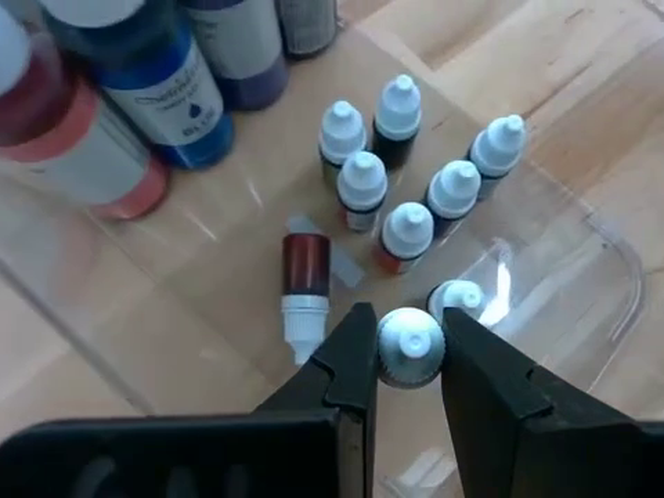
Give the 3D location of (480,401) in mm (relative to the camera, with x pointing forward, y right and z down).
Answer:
(72, 25, 26)

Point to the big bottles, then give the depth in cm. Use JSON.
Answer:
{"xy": [141, 83], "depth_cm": 14.0}

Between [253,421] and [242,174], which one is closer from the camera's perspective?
[253,421]

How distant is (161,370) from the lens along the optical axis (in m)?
0.180

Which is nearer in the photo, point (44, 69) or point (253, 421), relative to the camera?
point (253, 421)

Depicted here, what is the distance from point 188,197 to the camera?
0.198 meters

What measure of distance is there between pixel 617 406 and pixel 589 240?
0.231 feet

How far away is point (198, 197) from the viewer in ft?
0.649

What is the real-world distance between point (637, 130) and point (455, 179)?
0.122 metres

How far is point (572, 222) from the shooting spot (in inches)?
7.46

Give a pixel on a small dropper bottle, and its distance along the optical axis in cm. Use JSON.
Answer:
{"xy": [410, 345], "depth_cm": 8.8}

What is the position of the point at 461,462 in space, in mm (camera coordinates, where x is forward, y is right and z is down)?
(84, 25, 41)

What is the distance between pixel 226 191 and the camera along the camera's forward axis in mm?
198

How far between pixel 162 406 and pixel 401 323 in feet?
0.407

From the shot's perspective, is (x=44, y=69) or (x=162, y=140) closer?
(x=44, y=69)

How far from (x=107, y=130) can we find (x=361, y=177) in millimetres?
81

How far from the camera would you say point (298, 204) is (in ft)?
0.642

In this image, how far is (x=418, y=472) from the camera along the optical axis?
0.166 metres

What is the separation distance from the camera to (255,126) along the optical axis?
0.206m

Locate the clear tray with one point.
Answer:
(598, 263)
